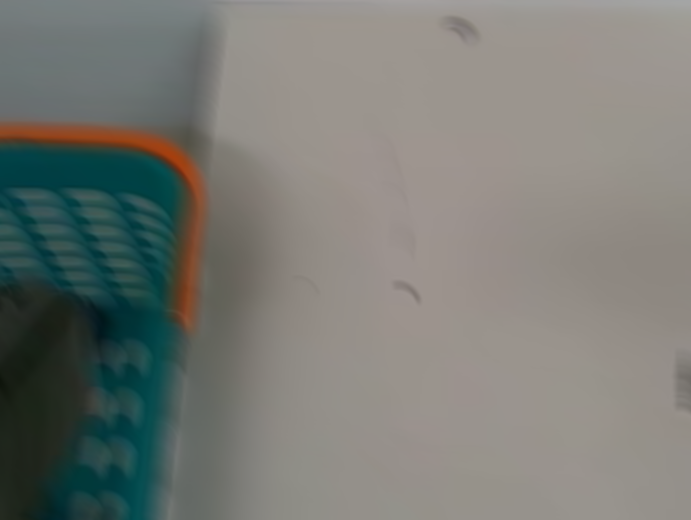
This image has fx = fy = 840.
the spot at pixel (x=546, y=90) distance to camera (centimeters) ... 55
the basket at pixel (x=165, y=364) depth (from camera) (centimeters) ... 41
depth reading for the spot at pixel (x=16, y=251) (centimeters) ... 58
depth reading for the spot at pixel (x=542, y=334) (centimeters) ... 47
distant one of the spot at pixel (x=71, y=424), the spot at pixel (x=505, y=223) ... spot at pixel (x=505, y=223)
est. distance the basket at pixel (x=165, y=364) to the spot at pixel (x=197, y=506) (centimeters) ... 8
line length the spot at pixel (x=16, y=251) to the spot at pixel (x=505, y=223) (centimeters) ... 32
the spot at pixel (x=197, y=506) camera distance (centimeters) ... 44
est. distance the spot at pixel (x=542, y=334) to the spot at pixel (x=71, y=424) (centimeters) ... 38
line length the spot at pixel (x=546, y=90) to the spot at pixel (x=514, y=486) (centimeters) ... 26
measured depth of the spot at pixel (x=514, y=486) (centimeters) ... 43
